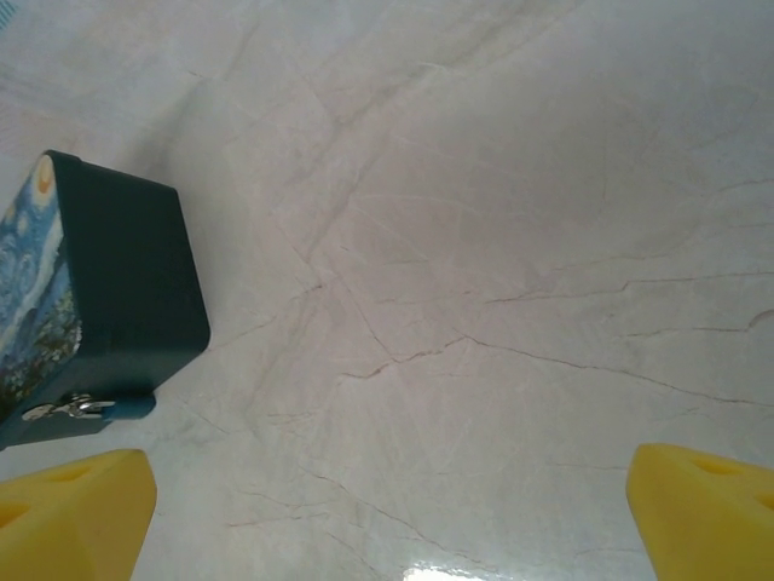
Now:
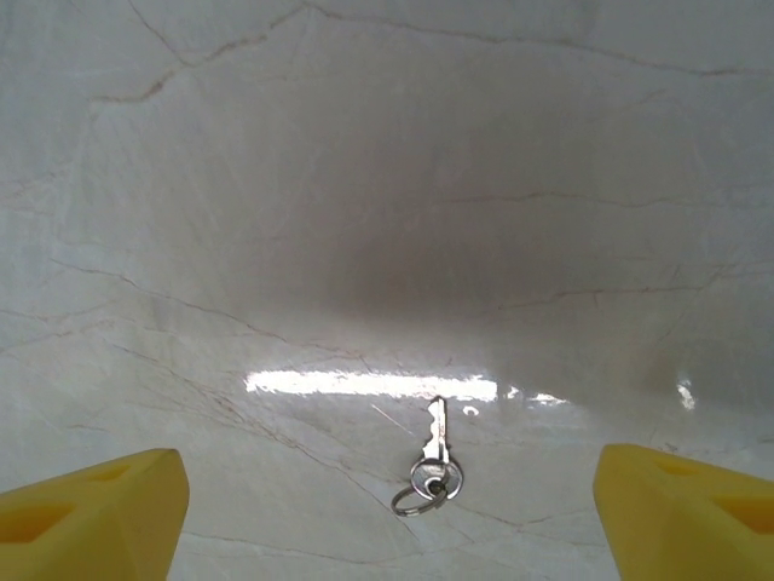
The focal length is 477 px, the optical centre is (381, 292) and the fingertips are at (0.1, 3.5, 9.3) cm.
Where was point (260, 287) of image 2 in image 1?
[428, 505]
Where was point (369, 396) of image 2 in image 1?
out of view
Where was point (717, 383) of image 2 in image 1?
out of view
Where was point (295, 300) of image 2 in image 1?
[451, 519]
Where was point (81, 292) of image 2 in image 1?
[312, 491]
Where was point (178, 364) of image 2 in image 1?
[367, 554]
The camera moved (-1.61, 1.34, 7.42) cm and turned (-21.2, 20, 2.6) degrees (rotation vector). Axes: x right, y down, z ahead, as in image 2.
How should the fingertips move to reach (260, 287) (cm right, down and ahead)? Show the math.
Match in image 1: (428, 505)
Lens distortion: small
Corrected for the turn = (428, 505) rotated by (21.2, -20, -2.6) degrees = (265, 319)
Disparity in y = 319 - 287 = 32 px
Pixels from centre = 319 - 292 = 27 px
Depth = (focal length · move down - pixels from centre · move ahead) / disparity = (477 · 1.34 - 27 · 7.42) / 32 = (639.18 - 200.34) / 32 = 438.84 / 32 = 13.7 cm
Right of the camera = (x - centre x) · depth / focal length = (260 - 381) · 13.7 / 477 = -3.5 cm
Down from the camera = (y - centre y) · depth / focal length = (287 - 292) · 13.7 / 477 = -0.1 cm
From the fingertips = (right, down, depth) - fingertips = (-3.5, -0.1, 13.7) - (0.1, 3.5, 9.3) = (-3.6, -3.6, 4.4) cm
If I closed now, would that point be between the fingertips? no
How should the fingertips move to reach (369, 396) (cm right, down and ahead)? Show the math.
Match in image 1: out of view, so can't triangulate
Depth by eye ≈ 13.0 cm
Right of the camera = (x - centre x) · depth / focal length = (369 - 381) · 13.0 / 477 = -0.3 cm
Down from the camera = (y - centre y) · depth / focal length = (396 - 292) · 13.0 / 477 = 2.8 cm
From the fingertips = (right, down, depth) - fingertips = (-0.3, 2.8, 13.0) - (0.1, 3.5, 9.3) = (-0.4, -0.7, 3.7) cm
If I closed now, would that point be between the fingertips? no
